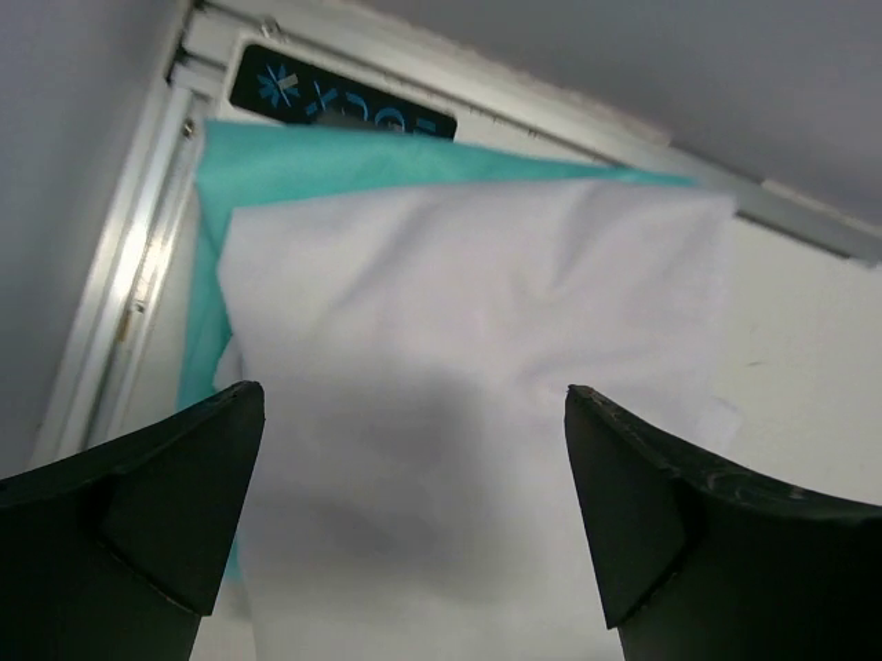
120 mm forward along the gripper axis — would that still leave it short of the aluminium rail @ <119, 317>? nope
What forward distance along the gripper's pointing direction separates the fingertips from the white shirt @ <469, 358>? 5.8 cm
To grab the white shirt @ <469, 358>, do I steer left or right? right
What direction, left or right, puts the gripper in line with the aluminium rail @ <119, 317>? left
